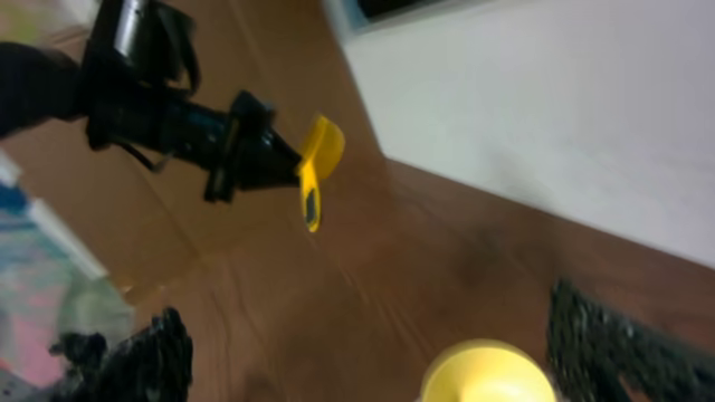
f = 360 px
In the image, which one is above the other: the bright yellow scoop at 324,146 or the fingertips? The bright yellow scoop at 324,146.
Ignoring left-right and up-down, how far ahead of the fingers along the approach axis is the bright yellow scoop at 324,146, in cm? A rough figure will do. 28 centimetres.
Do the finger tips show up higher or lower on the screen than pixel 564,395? Higher.
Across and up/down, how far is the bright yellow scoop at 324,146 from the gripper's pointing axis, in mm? Left: 31 millimetres, then down: 31 millimetres.
